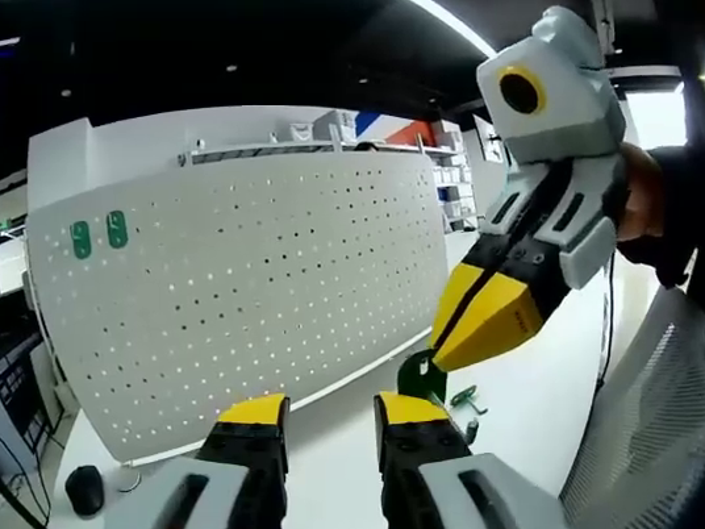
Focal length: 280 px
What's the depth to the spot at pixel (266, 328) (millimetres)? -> 354
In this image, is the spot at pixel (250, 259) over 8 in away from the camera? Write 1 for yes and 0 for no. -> 1
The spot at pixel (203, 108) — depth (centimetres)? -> 237.0
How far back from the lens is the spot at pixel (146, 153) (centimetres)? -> 207.2
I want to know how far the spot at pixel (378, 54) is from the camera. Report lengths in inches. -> 98.5
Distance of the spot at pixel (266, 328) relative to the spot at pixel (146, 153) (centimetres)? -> 286.3
